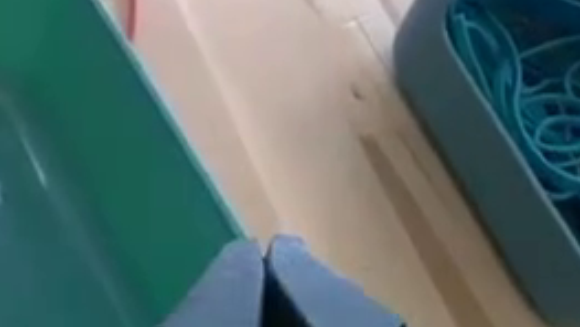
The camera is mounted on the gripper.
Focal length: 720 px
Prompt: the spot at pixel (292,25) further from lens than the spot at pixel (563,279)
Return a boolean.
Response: True

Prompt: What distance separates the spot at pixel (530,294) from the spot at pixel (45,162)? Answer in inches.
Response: 6.7 inches

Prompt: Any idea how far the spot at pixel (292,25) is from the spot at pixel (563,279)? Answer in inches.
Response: 5.1 inches

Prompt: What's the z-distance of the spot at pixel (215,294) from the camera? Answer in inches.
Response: 3.3 inches

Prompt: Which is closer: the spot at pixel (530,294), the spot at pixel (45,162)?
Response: The spot at pixel (45,162)

